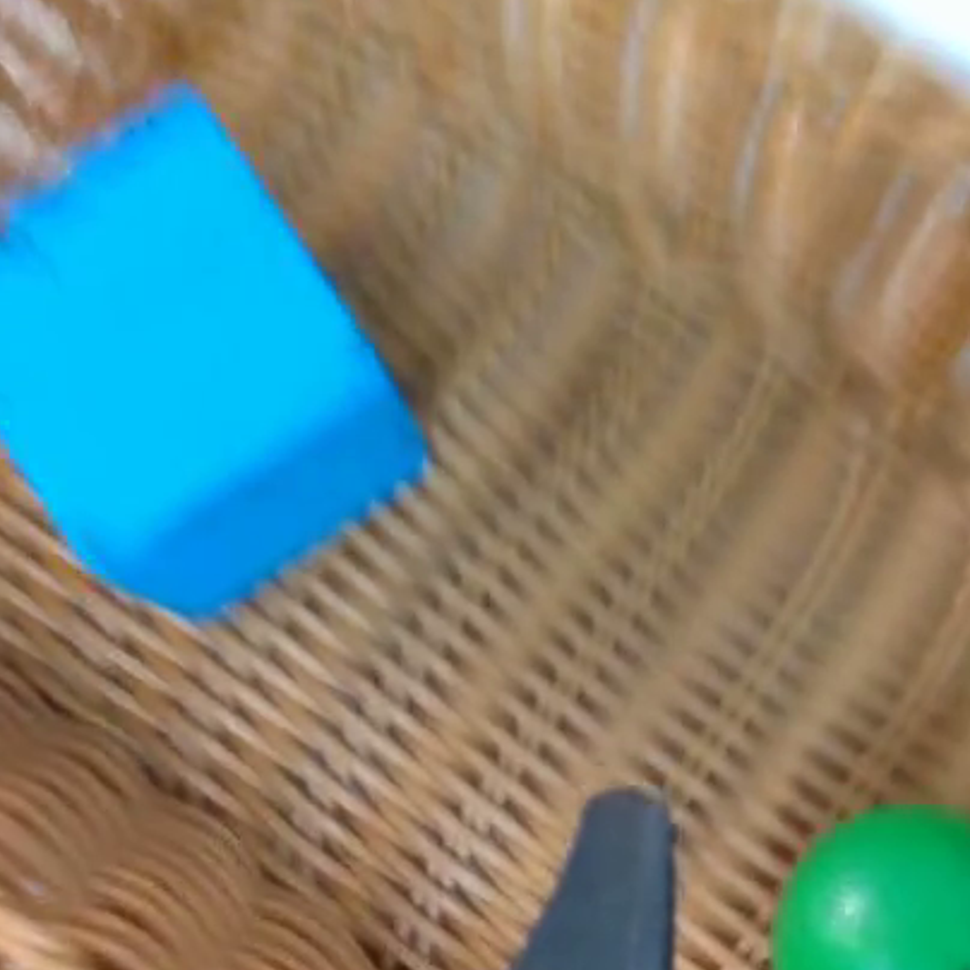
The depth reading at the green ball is 219 mm.
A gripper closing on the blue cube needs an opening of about 51 mm.
